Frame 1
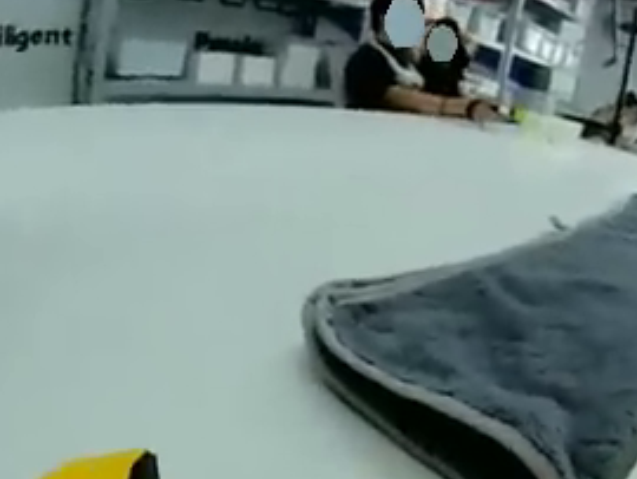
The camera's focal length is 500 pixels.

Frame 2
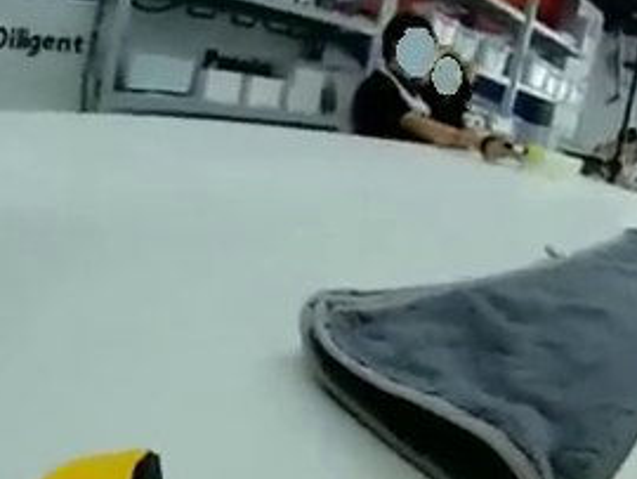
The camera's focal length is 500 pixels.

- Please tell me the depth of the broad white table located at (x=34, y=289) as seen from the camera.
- Around 26.1 cm
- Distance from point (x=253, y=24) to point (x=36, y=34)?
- Around 135.0 cm
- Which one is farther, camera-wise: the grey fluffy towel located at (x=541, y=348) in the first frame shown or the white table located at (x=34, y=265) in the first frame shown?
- The white table
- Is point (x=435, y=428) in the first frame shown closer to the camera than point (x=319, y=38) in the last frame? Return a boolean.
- True
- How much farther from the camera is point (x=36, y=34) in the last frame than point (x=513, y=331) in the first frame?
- 191.3 cm
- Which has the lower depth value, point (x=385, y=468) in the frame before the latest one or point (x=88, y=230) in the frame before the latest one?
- Point (x=385, y=468) in the frame before the latest one
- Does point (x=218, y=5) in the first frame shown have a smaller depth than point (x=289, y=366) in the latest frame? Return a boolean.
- False
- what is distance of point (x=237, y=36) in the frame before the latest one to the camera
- Around 289.7 cm
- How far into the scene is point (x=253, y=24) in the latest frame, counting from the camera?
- Around 291.0 cm
